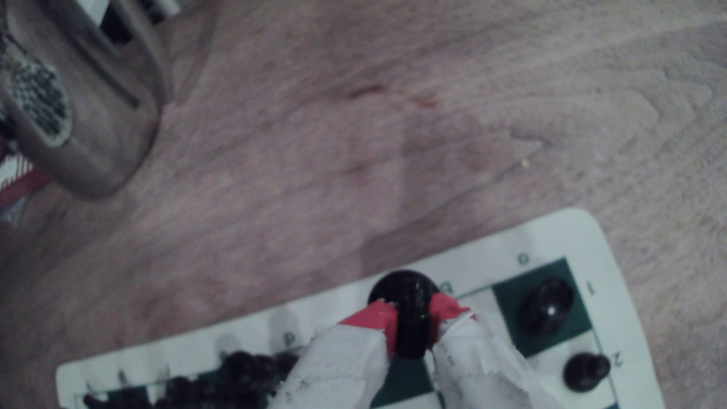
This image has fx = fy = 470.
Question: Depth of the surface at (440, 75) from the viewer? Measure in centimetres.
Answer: 25.0 centimetres

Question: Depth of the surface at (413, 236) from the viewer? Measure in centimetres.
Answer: 21.6 centimetres

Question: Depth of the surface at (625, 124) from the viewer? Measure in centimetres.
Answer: 21.6 centimetres

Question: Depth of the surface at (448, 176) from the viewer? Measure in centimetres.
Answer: 22.5 centimetres

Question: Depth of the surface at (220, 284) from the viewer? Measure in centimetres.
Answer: 22.5 centimetres

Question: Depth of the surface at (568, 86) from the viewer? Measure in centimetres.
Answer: 23.2 centimetres

